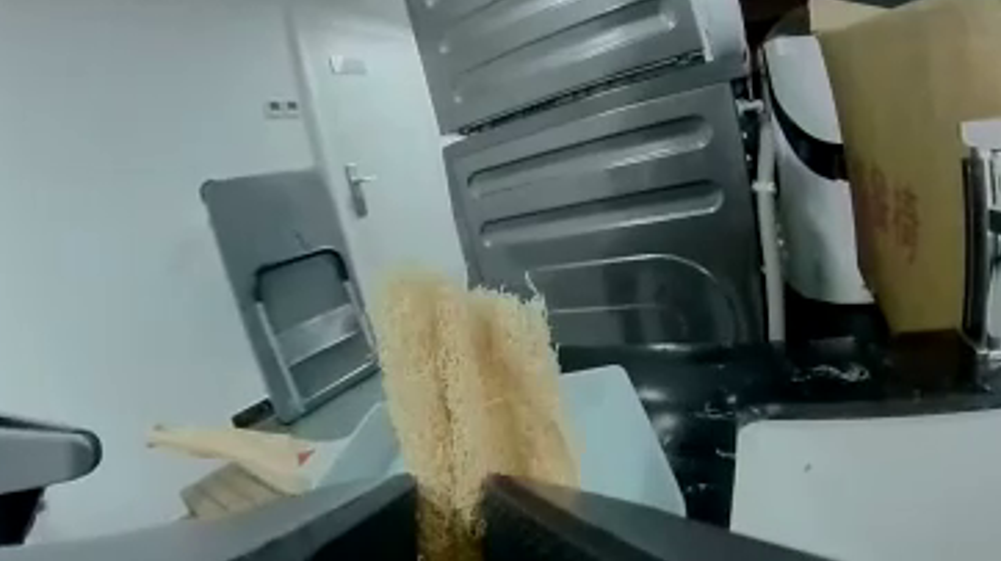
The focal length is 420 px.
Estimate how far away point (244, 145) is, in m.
1.897
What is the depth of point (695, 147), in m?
0.529
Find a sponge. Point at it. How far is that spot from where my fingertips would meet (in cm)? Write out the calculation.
Where the fingertips would meet: pixel (425, 470), depth ≈ 10.7 cm
Sponge: pixel (468, 366), depth ≈ 10.6 cm
Forward = object depth − fingertip depth = 10.6 − 10.7 = -0.1 cm
Right of the fingertips ≈ 1.1 cm
Down from the fingertips ≈ -2.9 cm
Straight-line distance = √(forward² + right² + down²) = √((-0.1)² + 1.1² + (-2.9)²) = 3.1 cm
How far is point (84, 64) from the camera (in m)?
1.305
